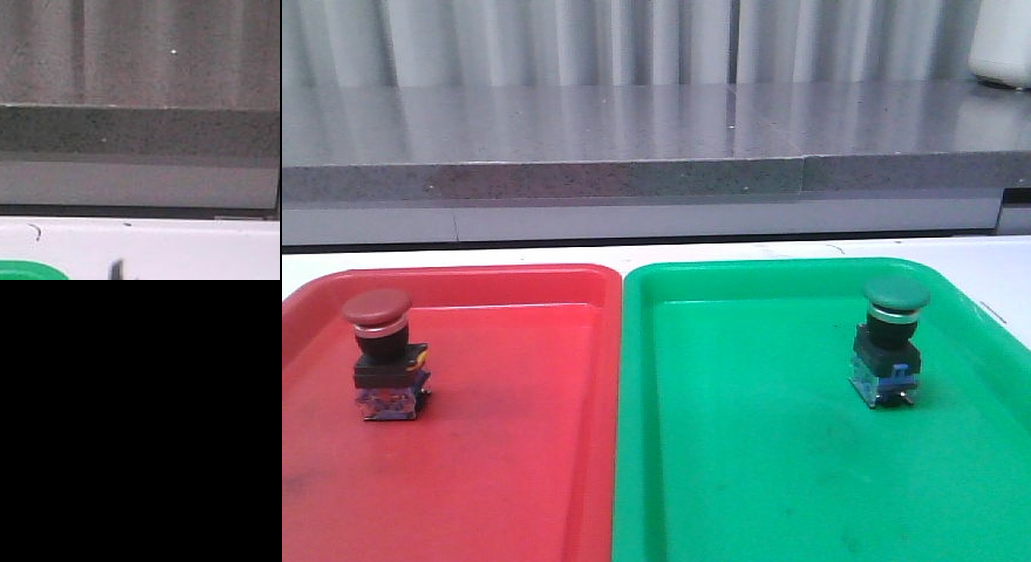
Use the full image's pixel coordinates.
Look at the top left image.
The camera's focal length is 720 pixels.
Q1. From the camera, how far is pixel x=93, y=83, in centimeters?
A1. It's about 59.0 centimeters away.

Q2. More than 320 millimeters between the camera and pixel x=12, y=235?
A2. yes

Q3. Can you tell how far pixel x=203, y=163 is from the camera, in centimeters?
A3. Estimated at 56.8 centimeters.

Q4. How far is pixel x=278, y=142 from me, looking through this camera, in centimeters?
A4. Around 54.5 centimeters.

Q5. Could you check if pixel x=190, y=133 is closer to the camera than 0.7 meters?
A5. yes

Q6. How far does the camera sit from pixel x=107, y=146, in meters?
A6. The depth is 0.544 meters.

